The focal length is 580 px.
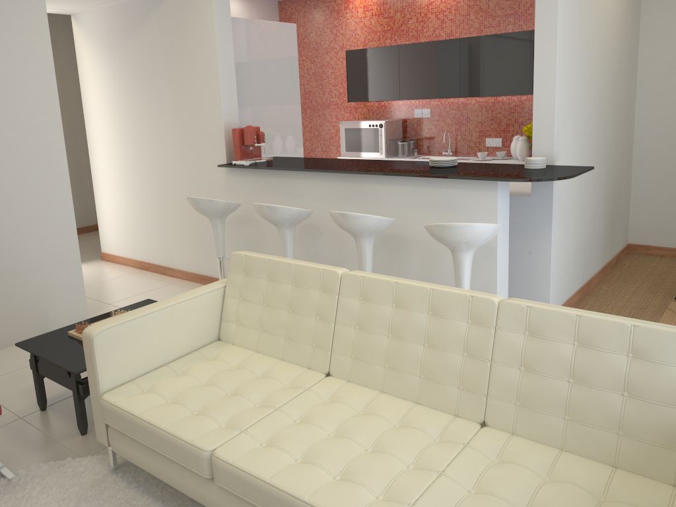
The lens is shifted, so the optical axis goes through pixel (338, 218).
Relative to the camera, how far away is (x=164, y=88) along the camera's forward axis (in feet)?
18.4

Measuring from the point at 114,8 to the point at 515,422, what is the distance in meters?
5.47

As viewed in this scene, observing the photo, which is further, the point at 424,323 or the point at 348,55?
the point at 348,55

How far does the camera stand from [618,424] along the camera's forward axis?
2.01 m

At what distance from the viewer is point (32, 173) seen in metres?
4.46

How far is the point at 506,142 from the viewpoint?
22.4ft

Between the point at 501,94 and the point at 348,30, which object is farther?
the point at 348,30

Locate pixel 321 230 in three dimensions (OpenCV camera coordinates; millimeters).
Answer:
(-130, 94, 4696)

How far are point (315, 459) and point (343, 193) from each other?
8.47 feet

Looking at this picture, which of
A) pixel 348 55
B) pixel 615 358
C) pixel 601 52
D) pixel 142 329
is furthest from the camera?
pixel 348 55

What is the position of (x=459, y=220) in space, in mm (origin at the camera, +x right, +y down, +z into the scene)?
(817, 12, 3920)

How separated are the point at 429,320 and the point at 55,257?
3.43 m

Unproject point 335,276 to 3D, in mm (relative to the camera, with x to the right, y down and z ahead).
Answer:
(-11, 275, 2801)

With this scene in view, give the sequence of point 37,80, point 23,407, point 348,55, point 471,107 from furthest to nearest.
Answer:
point 348,55 → point 471,107 → point 37,80 → point 23,407

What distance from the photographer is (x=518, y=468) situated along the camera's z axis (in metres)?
2.03

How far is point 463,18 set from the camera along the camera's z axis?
6.87 metres

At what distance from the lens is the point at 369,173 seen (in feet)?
13.7

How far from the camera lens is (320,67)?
8.31 meters

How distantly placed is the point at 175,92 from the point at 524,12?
3.86 metres

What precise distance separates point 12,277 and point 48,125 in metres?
1.19

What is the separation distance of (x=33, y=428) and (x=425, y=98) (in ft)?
17.4

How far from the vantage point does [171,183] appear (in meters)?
5.81

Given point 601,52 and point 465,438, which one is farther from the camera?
point 601,52
